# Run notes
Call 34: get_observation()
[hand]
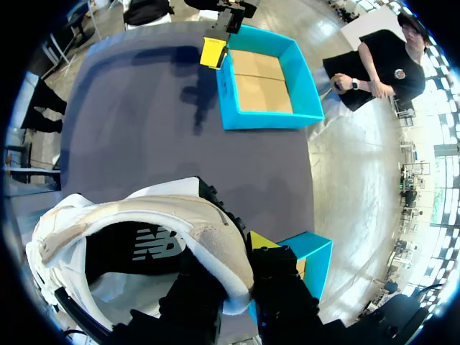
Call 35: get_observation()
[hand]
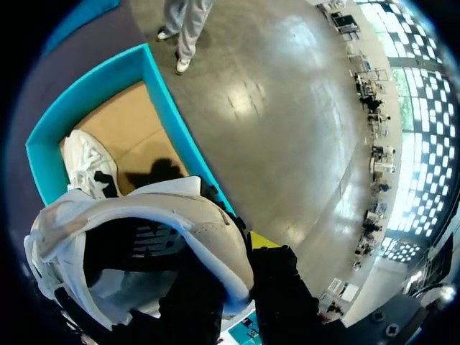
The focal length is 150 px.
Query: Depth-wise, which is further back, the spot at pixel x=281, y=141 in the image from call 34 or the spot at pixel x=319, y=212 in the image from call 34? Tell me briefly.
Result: I think the spot at pixel x=319, y=212 in the image from call 34.
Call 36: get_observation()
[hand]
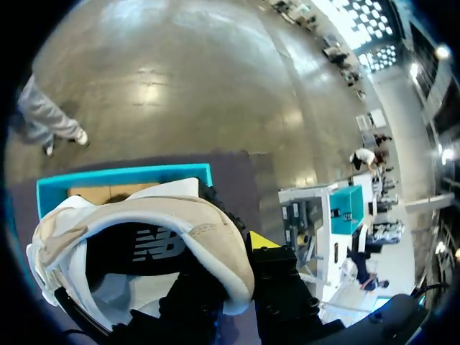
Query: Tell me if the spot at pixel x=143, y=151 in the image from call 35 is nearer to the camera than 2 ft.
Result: Yes
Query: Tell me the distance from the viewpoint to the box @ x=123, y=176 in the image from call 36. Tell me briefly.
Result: Looks like 0.7 ft.
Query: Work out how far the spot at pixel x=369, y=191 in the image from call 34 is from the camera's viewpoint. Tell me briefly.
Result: Depth: 7.2 ft.
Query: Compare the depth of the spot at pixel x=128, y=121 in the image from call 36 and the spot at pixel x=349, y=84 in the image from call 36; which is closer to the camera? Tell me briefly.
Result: That's the spot at pixel x=128, y=121 in the image from call 36.
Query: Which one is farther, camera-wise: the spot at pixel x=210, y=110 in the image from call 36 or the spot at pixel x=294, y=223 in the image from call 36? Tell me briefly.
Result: The spot at pixel x=210, y=110 in the image from call 36 is deeper.
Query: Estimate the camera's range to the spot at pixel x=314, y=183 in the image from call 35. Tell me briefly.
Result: 7.3 ft or so.
